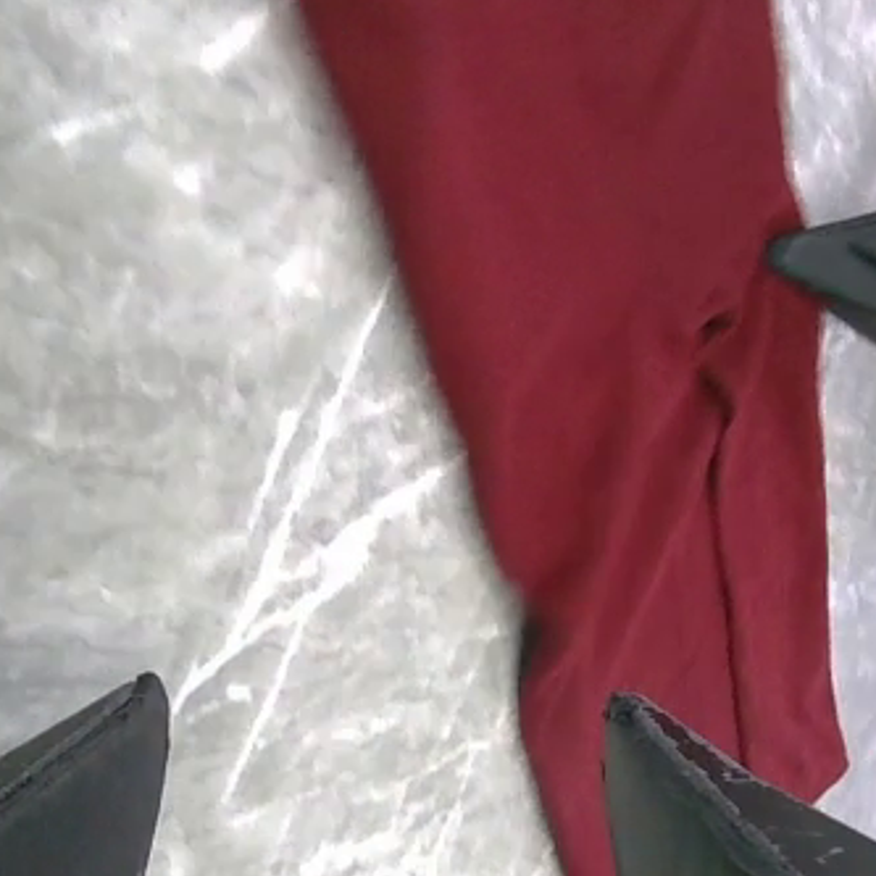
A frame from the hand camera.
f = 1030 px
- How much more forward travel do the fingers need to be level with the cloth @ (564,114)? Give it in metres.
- Around 0.241 m forward.
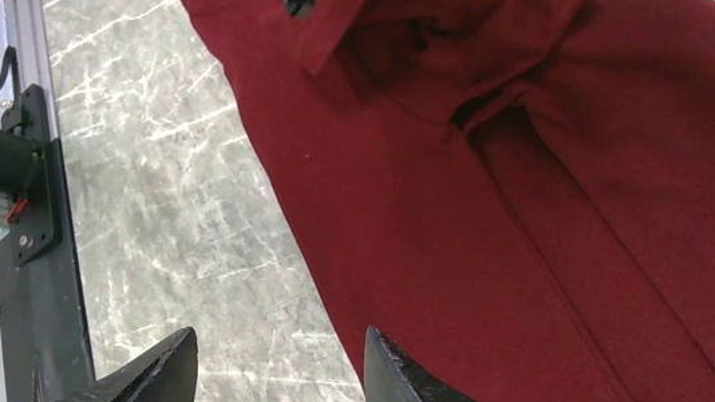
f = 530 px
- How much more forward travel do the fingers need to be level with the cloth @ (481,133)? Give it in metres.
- Around 0.166 m forward.
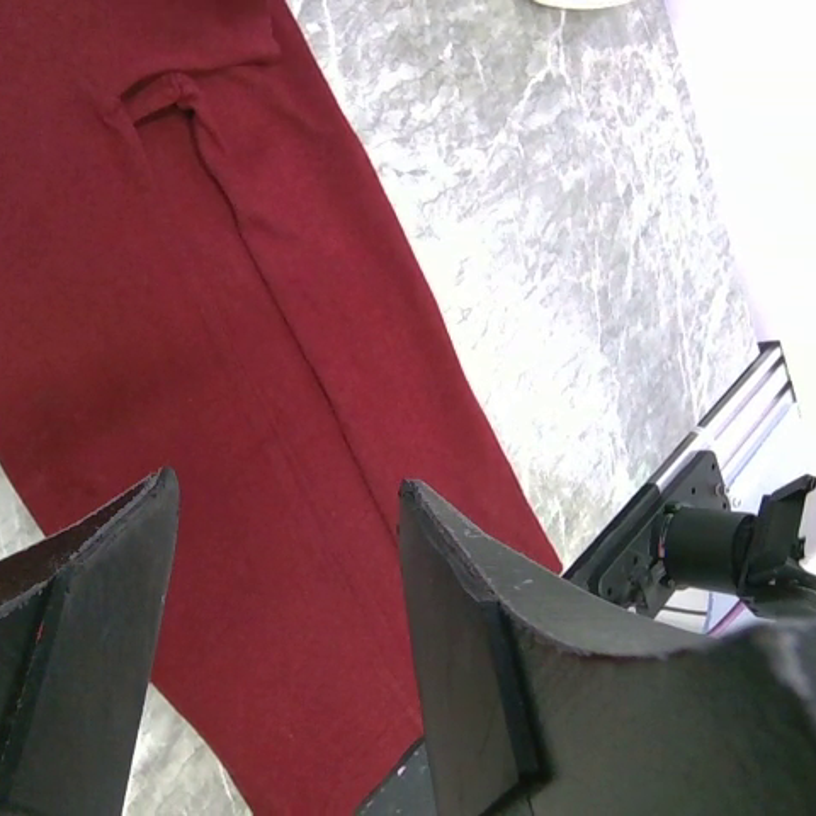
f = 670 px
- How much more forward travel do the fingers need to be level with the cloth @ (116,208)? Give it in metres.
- Around 0.172 m forward.
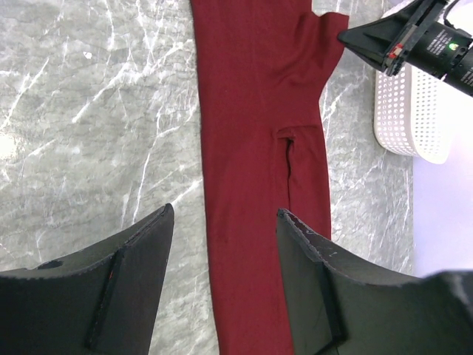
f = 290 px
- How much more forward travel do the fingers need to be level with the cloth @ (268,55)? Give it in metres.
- Around 0.317 m forward.
